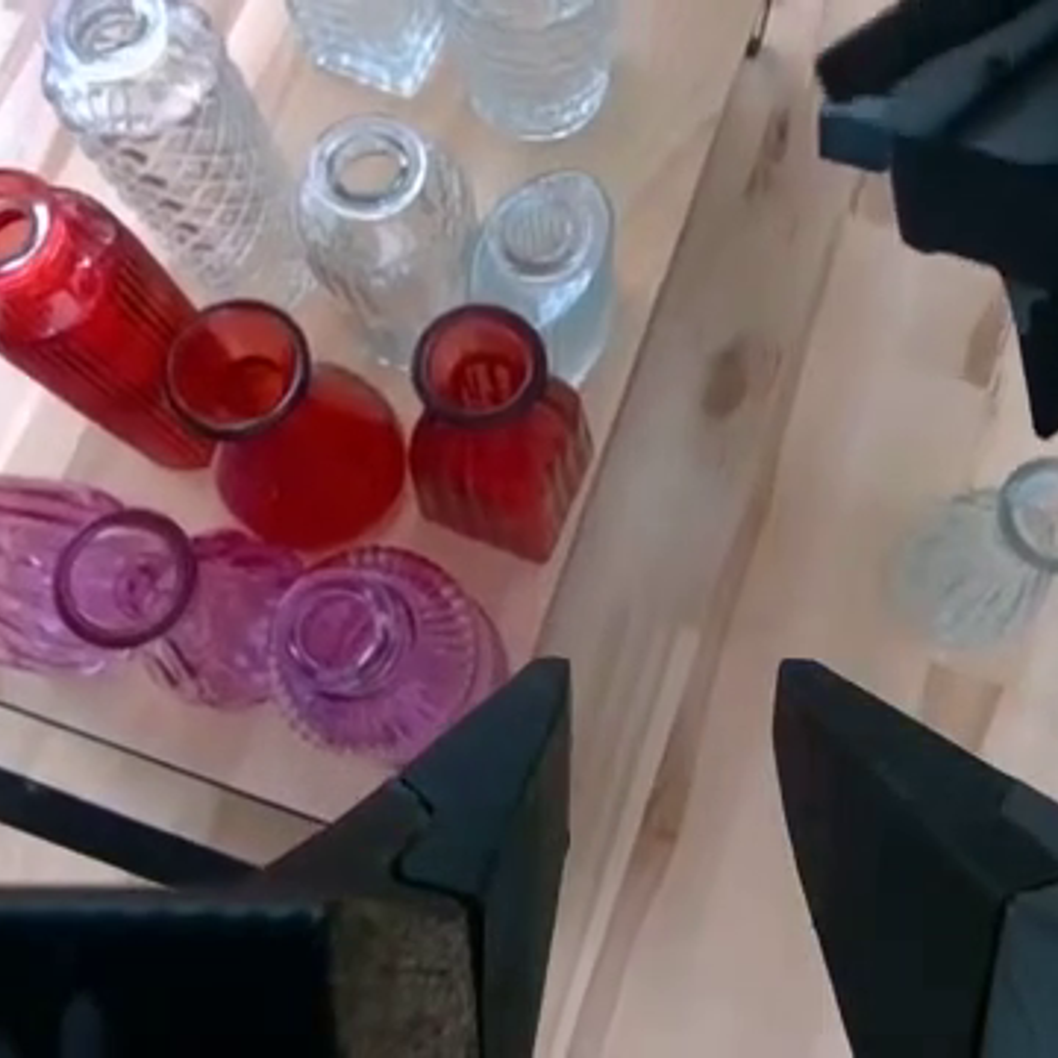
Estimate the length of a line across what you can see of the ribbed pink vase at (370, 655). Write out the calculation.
True size ≈ 5.7 cm
Endpoints: (295, 719), (457, 582)
Apparent size = √((457 − 295)² + (719 − 582)²) = 212 px
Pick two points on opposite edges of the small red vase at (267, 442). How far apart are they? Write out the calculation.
True size ≈ 5.7 cm
Endpoints: (220, 496), (335, 365)
Apparent size = √((335 − 220)² + (496 − 365)²) = 174 px
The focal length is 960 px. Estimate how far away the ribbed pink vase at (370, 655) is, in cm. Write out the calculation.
Depth = focal length × true size ÷ apparent size = 960 × 5.7 ÷ 212 = 25.8 cm
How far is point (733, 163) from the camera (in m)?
0.453
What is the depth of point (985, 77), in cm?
18.5
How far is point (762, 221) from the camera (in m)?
0.445
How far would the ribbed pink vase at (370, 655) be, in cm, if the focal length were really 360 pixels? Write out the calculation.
Depth = focal length × true size ÷ apparent size = 360 × 5.7 ÷ 212 = 9.7 cm
